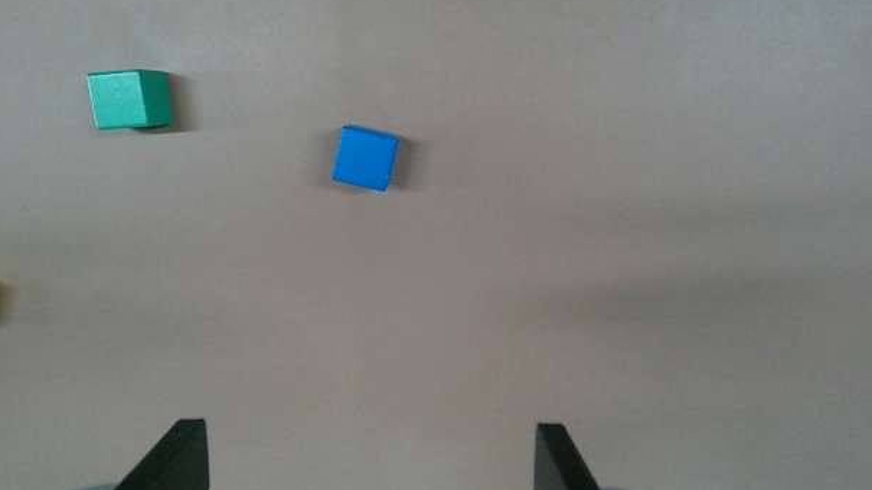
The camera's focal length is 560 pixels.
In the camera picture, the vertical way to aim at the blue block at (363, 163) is up.
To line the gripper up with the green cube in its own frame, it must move 14 centimetres up.
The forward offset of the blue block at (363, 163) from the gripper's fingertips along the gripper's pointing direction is 35 centimetres.
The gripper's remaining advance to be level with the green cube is 35 centimetres.
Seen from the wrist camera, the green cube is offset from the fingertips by 24 centimetres left.
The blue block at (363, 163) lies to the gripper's left.
